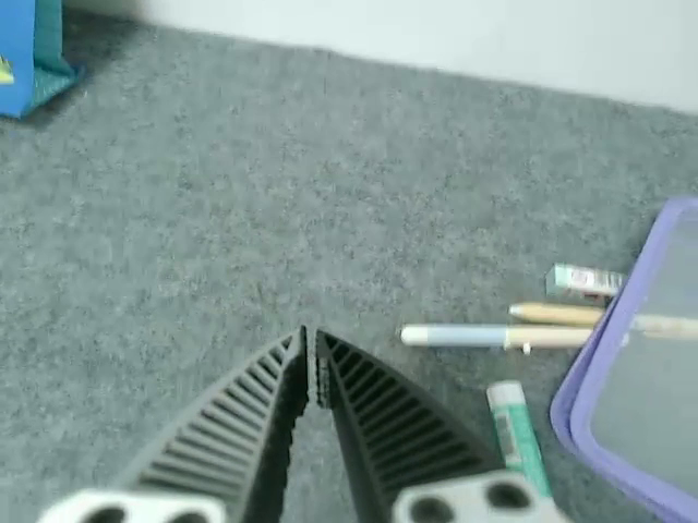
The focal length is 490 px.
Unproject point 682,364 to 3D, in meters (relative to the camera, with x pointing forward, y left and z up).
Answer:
(0.309, -0.209, -0.065)

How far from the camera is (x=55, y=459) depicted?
0.821 ft

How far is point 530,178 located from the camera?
1.285 ft

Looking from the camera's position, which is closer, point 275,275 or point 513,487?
point 513,487

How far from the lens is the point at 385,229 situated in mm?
351

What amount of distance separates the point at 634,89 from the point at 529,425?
35.0 centimetres

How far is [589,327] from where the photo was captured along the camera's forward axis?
317 mm

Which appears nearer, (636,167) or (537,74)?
(636,167)

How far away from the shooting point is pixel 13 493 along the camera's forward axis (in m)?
0.240

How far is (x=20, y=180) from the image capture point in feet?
1.150

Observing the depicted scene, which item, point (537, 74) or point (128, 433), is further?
point (537, 74)

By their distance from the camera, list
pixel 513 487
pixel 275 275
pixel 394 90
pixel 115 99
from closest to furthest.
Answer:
pixel 513 487
pixel 275 275
pixel 115 99
pixel 394 90

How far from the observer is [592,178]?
39.7 centimetres

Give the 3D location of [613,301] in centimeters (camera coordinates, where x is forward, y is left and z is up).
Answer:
(31.9, -17.1, -2.6)

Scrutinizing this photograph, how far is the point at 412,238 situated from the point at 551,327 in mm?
108

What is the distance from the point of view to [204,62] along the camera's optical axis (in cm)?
44.5

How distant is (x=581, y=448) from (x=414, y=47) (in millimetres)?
357

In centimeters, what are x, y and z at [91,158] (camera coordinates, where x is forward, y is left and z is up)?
(36.7, 19.0, 7.6)

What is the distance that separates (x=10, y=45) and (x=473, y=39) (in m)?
0.369

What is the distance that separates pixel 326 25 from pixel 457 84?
0.429 ft

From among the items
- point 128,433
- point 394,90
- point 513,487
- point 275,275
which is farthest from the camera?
point 394,90

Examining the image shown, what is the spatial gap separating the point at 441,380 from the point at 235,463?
8.79 inches

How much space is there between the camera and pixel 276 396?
0.101 m
